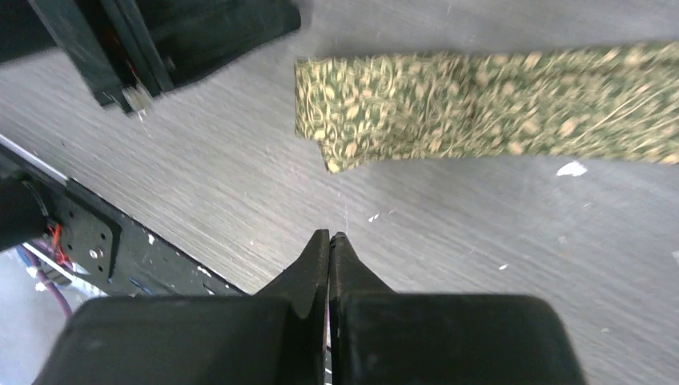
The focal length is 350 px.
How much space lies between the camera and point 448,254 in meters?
0.204

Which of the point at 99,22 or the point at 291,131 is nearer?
the point at 99,22

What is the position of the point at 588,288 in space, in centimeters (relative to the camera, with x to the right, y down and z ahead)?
(13.3, 4.8, 18.1)

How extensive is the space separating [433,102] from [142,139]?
0.220 metres

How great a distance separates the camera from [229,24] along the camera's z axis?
0.157m

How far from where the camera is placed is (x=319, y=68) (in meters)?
0.157

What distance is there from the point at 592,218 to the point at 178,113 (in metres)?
0.258

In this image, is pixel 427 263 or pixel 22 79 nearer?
pixel 427 263

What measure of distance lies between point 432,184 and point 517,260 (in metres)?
0.062

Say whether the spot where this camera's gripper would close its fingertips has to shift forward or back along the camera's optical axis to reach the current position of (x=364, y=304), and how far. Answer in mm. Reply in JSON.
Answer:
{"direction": "back", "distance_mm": 115}

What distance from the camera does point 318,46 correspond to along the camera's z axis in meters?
0.192

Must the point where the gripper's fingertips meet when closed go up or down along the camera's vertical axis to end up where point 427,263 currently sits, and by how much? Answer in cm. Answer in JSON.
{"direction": "down", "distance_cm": 2.2}

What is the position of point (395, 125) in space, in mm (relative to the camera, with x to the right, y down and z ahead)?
(28, -33, 162)

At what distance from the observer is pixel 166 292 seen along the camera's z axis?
0.313 meters

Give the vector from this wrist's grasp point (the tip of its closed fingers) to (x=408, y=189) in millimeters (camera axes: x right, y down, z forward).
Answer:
(45, -22, 50)

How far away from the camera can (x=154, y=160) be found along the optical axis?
0.267m

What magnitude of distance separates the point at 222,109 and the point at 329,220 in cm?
10.2

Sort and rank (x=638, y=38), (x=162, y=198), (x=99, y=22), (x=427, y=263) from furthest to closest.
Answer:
(x=162, y=198), (x=427, y=263), (x=638, y=38), (x=99, y=22)

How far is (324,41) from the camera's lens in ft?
0.623

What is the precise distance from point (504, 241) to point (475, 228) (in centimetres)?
1.7

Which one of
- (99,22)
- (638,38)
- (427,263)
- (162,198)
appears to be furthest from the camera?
(162,198)

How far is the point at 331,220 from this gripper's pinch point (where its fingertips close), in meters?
0.076

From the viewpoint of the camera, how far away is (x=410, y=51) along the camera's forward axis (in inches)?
6.92

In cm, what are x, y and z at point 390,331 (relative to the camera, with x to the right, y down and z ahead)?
(0.5, 1.2, 3.2)

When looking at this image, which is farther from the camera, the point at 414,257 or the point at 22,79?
the point at 22,79

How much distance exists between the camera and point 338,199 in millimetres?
219

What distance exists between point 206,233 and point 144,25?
0.176m
